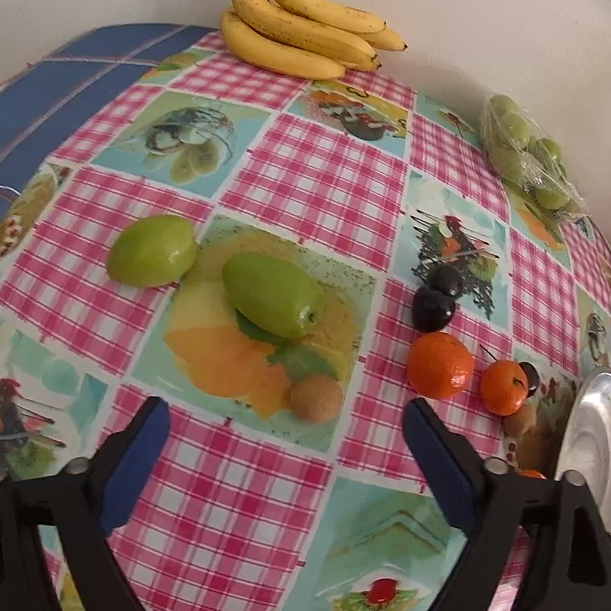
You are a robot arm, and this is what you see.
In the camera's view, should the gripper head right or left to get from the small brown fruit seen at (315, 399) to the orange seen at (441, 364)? right
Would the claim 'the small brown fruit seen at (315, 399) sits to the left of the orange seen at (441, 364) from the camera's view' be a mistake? no
